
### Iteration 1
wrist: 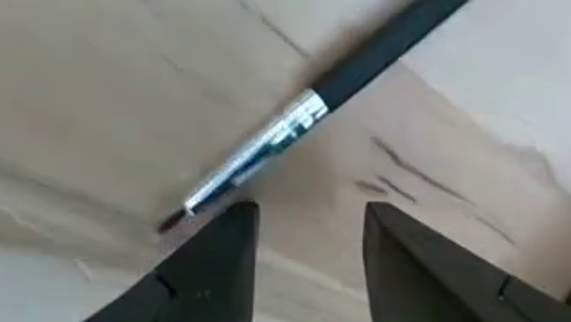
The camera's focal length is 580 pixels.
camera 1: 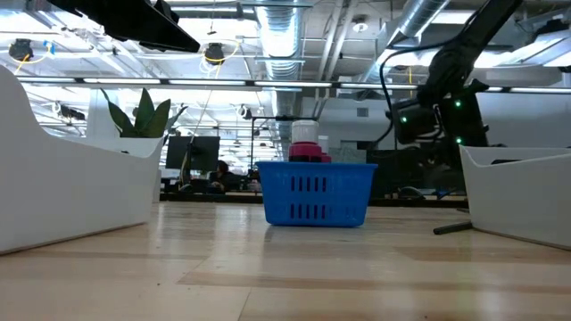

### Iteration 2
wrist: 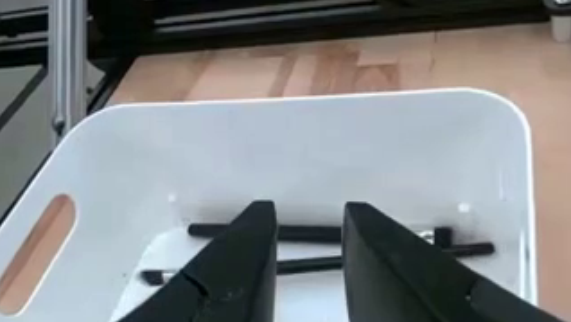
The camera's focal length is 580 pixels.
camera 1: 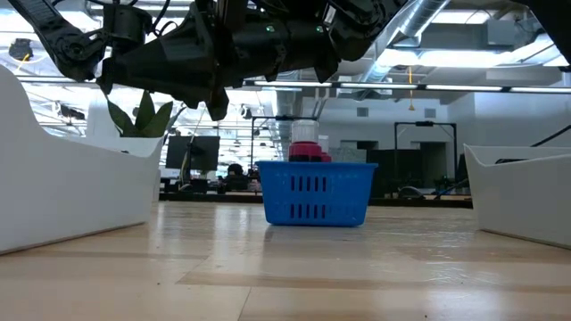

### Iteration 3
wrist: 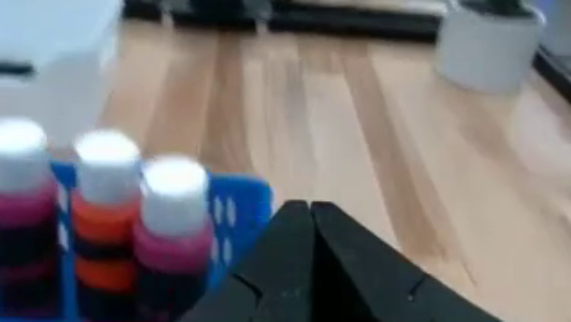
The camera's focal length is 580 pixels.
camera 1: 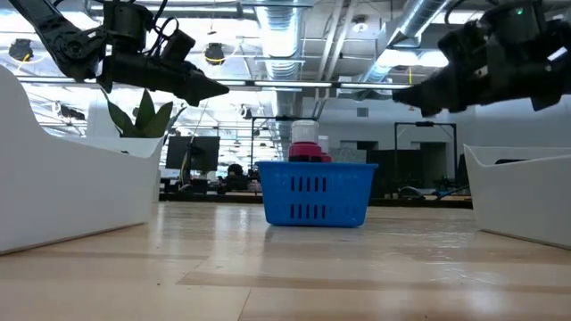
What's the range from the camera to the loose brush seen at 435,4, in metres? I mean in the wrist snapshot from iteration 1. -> I'd say 0.10m.
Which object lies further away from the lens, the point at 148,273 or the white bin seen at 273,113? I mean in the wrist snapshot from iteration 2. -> I think the point at 148,273.
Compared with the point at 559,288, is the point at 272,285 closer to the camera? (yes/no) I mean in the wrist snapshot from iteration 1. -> Yes
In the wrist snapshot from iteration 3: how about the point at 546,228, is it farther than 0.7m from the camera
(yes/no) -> No
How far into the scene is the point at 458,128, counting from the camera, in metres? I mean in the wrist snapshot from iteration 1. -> The depth is 0.12m.
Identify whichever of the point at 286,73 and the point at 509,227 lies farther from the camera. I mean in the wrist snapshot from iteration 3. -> Probably the point at 286,73.
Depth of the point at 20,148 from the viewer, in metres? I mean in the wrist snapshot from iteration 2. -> It's about 1.92m away.
